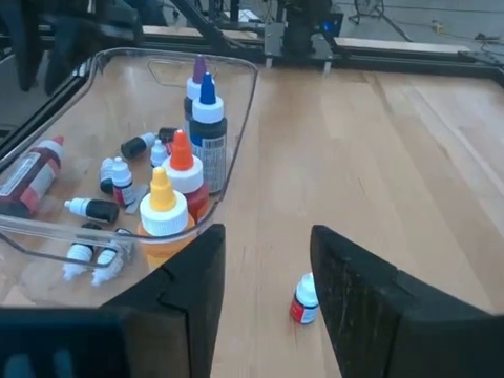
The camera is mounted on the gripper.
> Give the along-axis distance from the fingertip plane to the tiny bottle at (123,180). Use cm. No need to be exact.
around 20 cm
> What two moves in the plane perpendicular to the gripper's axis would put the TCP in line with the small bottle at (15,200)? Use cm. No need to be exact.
20 cm left, then 6 cm down
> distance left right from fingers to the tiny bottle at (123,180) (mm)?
118 mm left
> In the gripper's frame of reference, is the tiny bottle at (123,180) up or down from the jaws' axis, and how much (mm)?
48 mm down
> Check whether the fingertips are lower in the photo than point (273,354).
no
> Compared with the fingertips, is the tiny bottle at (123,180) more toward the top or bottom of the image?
top
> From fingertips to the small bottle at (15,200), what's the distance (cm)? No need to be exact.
around 27 cm
